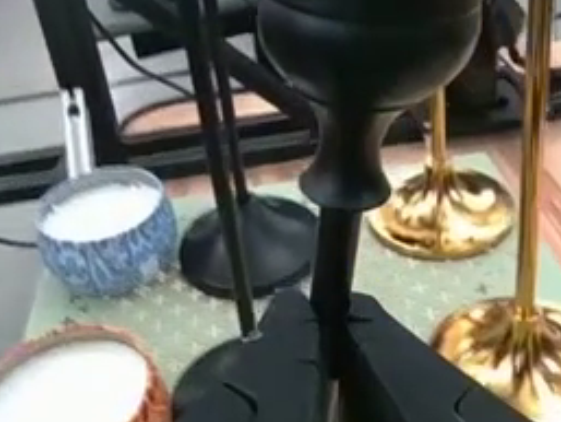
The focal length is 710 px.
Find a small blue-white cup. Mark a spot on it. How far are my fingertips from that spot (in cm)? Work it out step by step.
Where the fingertips would meet: at (328, 323), depth ≈ 10.9 cm
Small blue-white cup: at (105, 261), depth ≈ 29.8 cm
Ahead = object depth - fingertip depth = 29.8 - 10.9 = 18.9 cm
Right of the fingertips ≈ -7.5 cm
Down from the fingertips ≈ 0.6 cm
Total distance = √(ahead² + right² + down²) = √(18.9² + (-7.5)² + 0.6²) = 20.3 cm
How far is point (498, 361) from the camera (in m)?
0.24
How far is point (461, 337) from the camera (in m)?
0.25
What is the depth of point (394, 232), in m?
0.32
